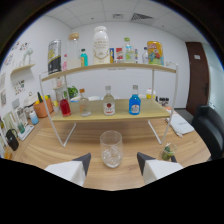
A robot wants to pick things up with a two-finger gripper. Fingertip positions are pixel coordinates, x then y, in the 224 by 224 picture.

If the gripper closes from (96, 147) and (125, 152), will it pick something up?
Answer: Yes

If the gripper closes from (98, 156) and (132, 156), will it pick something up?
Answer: No

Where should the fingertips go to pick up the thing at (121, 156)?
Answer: [[97, 145], [125, 143]]

